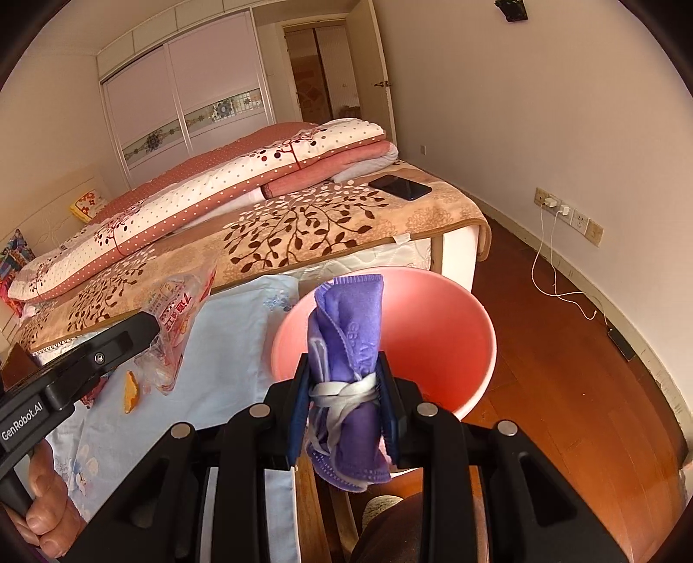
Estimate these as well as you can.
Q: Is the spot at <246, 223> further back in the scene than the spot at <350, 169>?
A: no
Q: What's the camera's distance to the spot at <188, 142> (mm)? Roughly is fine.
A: 2000 mm
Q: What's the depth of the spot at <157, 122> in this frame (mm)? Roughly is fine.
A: 1765 mm
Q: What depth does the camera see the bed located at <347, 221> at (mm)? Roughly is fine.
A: 508 mm
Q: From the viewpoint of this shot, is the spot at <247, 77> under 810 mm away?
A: no
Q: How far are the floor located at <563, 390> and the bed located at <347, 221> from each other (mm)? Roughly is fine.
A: 810 mm
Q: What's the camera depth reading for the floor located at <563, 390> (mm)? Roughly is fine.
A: 579 mm
